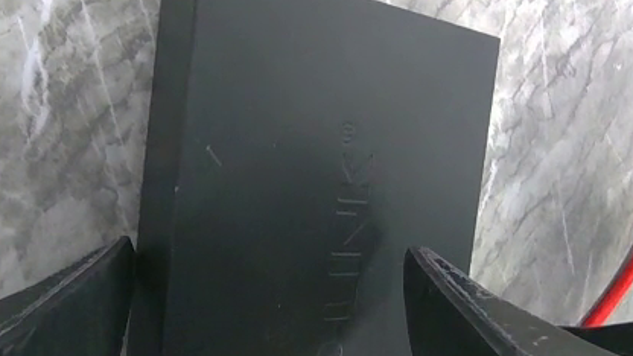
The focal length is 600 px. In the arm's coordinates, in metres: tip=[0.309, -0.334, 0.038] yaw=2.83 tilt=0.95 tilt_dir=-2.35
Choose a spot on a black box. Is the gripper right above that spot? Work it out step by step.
Black box: pixel (318, 122)
Going straight down, the gripper lands at: (268, 258)
Gap right in the image ≈ 0.011 m
Gap up in the image ≈ 0.034 m
Image right, in the arm's axes = (cos(yaw), sin(yaw)) = (cos(2.83), sin(2.83)) = (-0.952, 0.307)
Image up, in the arm's axes = (-sin(yaw), cos(yaw)) = (-0.307, -0.952)
Move = gap right * image right + gap up * image up = 0.011 * (-0.952, 0.307) + 0.034 * (-0.307, -0.952) = (-0.021, -0.029) m
New position = tip + move = (0.309, -0.334) + (-0.021, -0.029) = (0.288, -0.363) m
Length of the move = sqrt((-0.021)^2 + (-0.029)^2) = 0.036 m
Lined up (within 0.02 m)? 0.036 >= 0.02, so no
